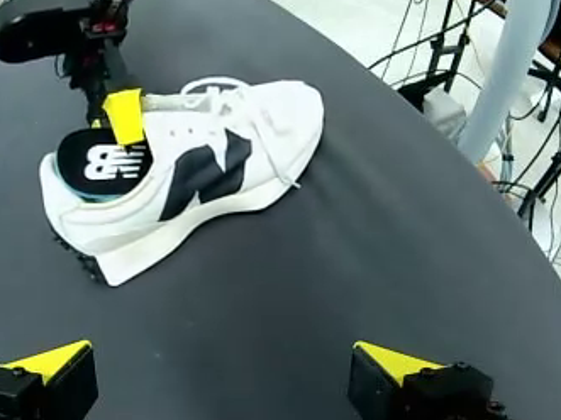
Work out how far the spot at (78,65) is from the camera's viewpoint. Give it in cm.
Approx. 25.9 cm.
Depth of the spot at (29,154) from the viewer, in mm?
Approx. 387 mm.
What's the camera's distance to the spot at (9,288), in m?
Approx. 0.280 m.
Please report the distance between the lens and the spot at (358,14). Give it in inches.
Approx. 87.1 in.
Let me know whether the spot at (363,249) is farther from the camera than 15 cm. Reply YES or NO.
YES.
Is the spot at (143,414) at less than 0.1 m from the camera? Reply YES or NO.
NO.
